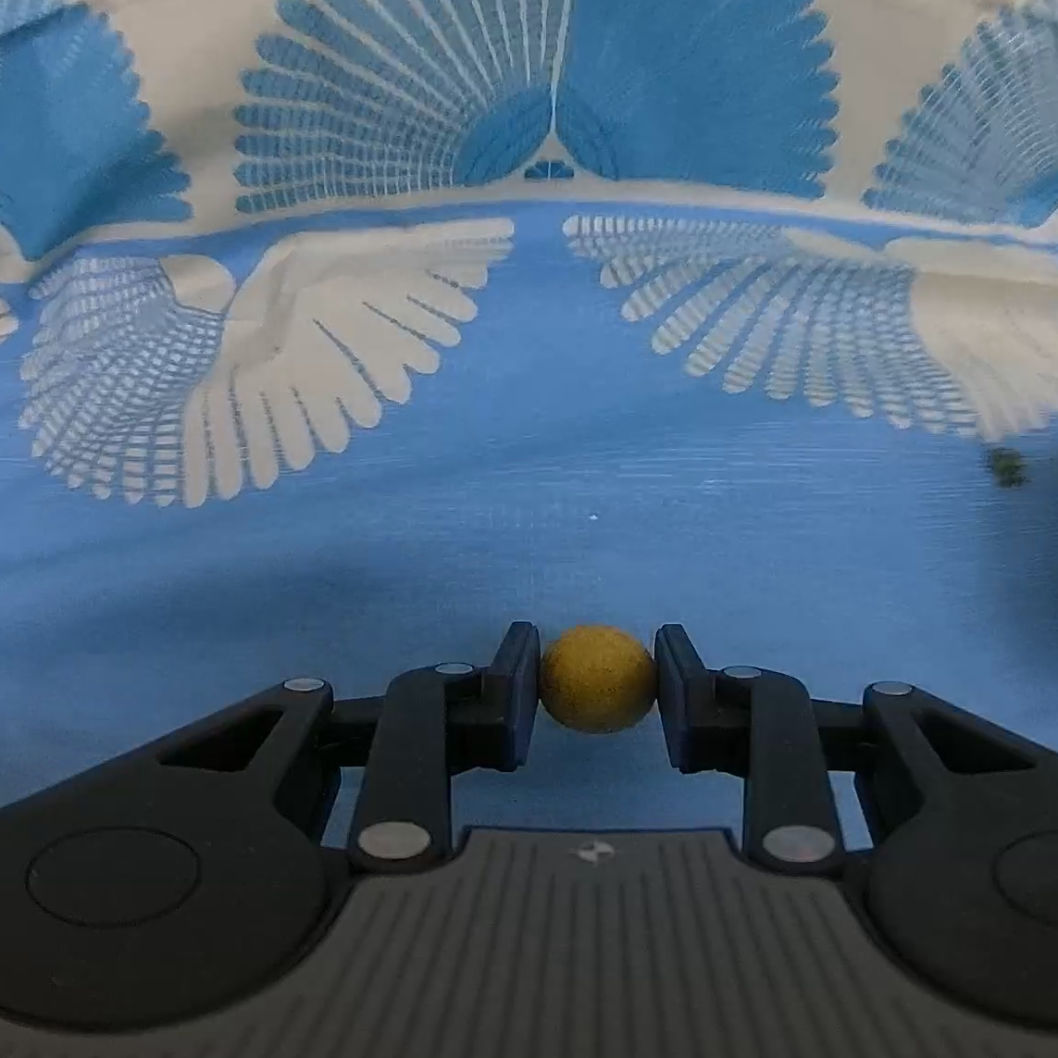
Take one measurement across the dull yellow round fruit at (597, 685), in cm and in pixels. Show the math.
Actual size ≈ 2.2 cm
Endpoints: (597, 625), (597, 732)
Apparent size = 732 - 625 = 107 px
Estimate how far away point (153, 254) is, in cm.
27.0
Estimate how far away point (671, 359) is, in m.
0.253
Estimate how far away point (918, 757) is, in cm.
7.3
